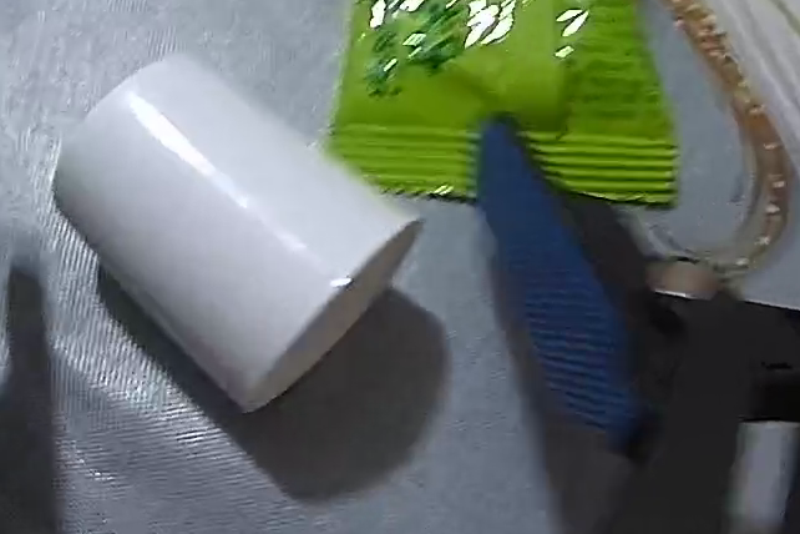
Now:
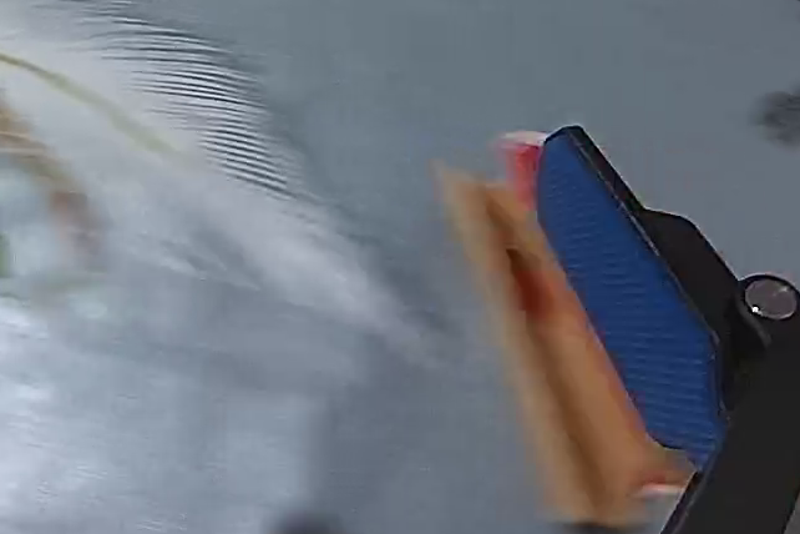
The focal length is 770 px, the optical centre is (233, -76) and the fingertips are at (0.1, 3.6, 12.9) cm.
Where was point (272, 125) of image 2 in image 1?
out of view
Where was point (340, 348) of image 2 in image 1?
out of view
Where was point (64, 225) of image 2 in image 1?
[746, 149]
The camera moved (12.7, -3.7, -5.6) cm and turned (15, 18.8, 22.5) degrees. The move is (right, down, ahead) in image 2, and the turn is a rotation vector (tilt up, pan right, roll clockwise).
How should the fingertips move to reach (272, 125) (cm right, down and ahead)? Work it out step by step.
Same point in image 1: out of view, so can't triangulate
Depth ≈ 22.2 cm
Right of the camera = (x − centre x) × depth ÷ focal length = (272 − 233) × 22.2 ÷ 770 = 1.1 cm
Down from the camera = (y − centre y) × depth ÷ focal length = (125 − (-76)) × 22.2 ÷ 770 = 5.8 cm
Offset = (right, down, depth) − fingertips = (1.1, 5.8, 22.2) − (0.1, 3.6, 12.9) = (1.0, 2.2, 9.3) cm
If I closed now, would that point be between the fingertips? no
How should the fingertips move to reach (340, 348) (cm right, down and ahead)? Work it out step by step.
Same point in image 1: out of view, so can't triangulate
Depth ≈ 15.9 cm
Right of the camera ≈ 2.5 cm
Down from the camera ≈ 9.9 cm
Offset = (right, down, depth) − fingertips = (2.5, 9.9, 15.9) − (0.1, 3.6, 12.9) = (2.4, 6.3, 3.0) cm
If I closed now, would that point be between the fingertips? no
